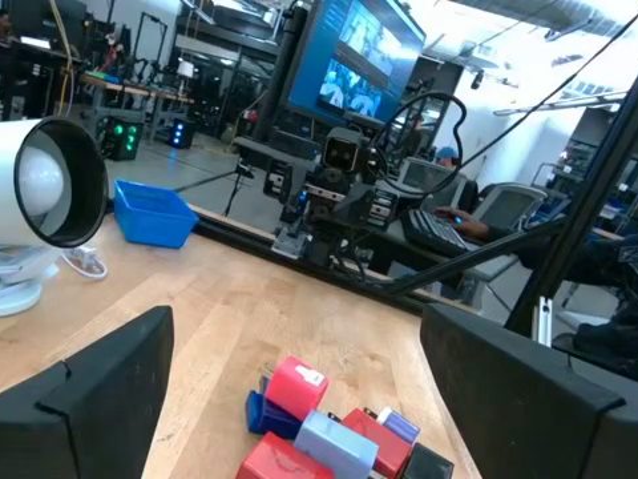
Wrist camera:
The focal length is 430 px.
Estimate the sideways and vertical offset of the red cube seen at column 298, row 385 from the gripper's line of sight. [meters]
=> right: 0.022 m, down: 0.157 m
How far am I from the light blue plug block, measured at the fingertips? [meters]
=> approximately 0.232 m
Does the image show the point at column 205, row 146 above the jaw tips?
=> yes
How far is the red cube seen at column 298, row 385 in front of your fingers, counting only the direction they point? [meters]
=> approximately 0.175 m
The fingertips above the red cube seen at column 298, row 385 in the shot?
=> yes
